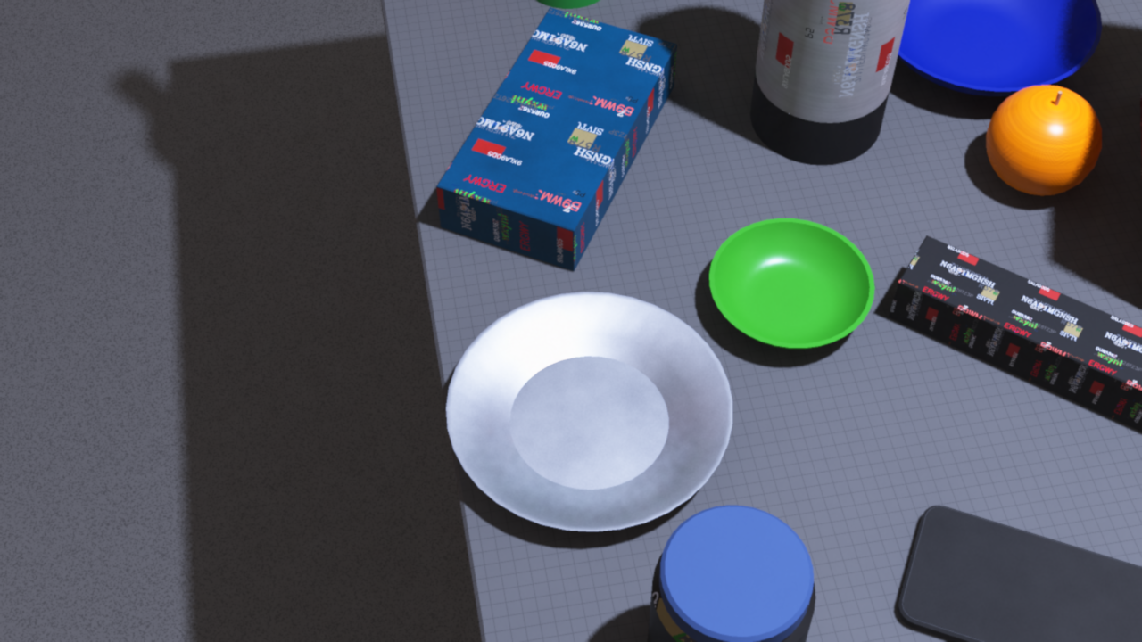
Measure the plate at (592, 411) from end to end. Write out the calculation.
Physical span: about 16.2 cm
Opposite edges: (446, 411), (732, 411)
Apparent span = 732 - 446 = 286 px
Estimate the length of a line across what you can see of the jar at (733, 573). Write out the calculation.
Physical span: about 7.4 cm
Opposite edges: (654, 573), (813, 573)
Apparent span = 813 - 654 = 159 px
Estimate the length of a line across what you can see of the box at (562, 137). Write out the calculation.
Physical span: about 9.9 cm
Opposite edges: (491, 99), (626, 172)
Apparent span = sqrt((626 - 491)^2 + (172 - 99)^2) = 153 px
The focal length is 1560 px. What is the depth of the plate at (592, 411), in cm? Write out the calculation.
Distance = focal length * physical span / apparent span = 1560 * 16.2 / 286 = 88.4 cm
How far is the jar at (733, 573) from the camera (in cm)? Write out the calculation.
Distance = focal length * physical span / apparent span = 1560 * 7.4 / 159 = 72.6 cm
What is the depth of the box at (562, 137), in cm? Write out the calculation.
Distance = focal length * physical span / apparent span = 1560 * 9.9 / 153 = 100.9 cm
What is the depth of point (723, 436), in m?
0.871
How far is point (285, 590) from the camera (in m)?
1.624
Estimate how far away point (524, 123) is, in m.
0.987
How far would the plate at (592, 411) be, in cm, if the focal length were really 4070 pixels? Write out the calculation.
Distance = focal length * physical span / apparent span = 4070 * 16.2 / 286 = 230.5 cm
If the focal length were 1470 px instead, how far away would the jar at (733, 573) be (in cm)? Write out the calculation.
Distance = focal length * physical span / apparent span = 1470 * 7.4 / 159 = 68.4 cm
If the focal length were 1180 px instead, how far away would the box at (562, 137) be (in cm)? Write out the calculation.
Distance = focal length * physical span / apparent span = 1180 * 9.9 / 153 = 76.4 cm
